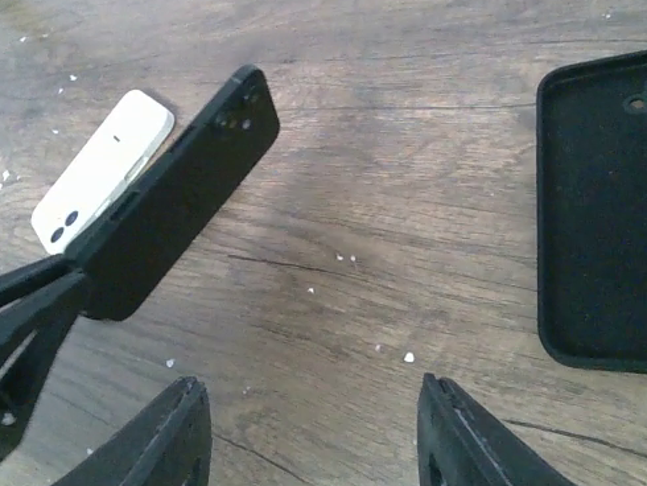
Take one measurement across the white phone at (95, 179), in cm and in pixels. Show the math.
True size ≈ 15.2 cm
Edges: (44, 245), (156, 102)
Size in pixels = √((156 − 44)² + (245 − 102)²) = 182 px
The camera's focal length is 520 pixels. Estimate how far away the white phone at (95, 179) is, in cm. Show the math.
Depth = focal length × true size / size in pixels = 520 × 15.2 / 182 = 43.4 cm
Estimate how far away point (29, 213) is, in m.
0.481
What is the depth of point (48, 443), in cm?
34.8
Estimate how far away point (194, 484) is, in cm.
8.5
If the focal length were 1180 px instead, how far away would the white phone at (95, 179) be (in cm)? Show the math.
Depth = focal length × true size / size in pixels = 1180 × 15.2 / 182 = 98.5 cm
